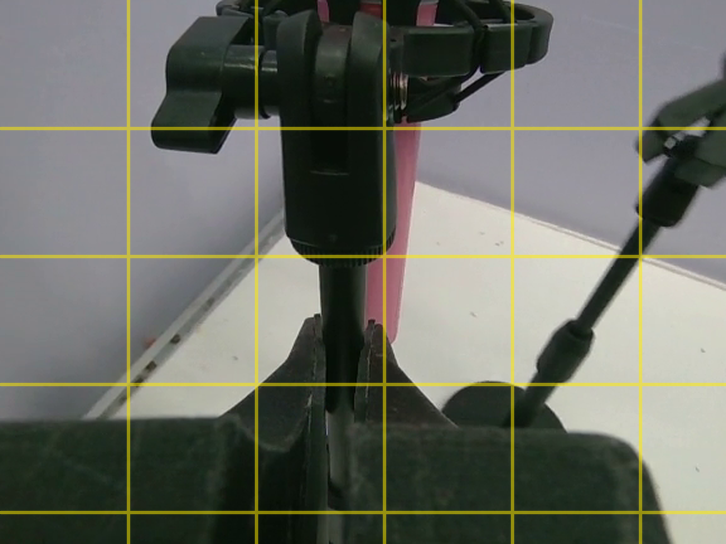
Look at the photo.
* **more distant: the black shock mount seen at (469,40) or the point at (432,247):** The point at (432,247).
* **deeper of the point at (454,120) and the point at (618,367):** The point at (454,120).
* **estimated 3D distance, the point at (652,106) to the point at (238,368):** 501 mm.
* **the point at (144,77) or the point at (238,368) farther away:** The point at (238,368).
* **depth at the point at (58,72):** 292 mm.
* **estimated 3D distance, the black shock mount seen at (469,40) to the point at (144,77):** 320 mm.
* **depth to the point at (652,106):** 521 mm.
